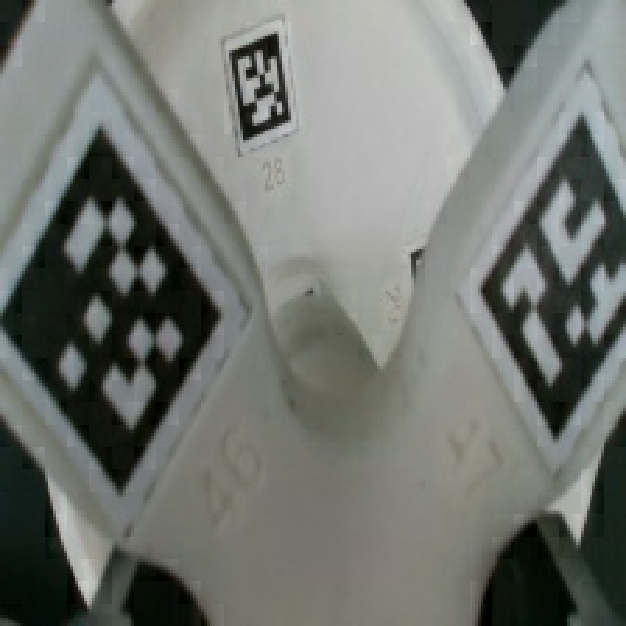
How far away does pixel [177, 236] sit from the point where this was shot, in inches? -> Seen from the camera, pixel [177, 236] lies at a depth of 2.0 in.
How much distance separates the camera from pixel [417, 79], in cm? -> The camera sees pixel [417, 79] at a depth of 18.3 cm.
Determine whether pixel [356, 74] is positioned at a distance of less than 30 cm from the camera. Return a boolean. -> True
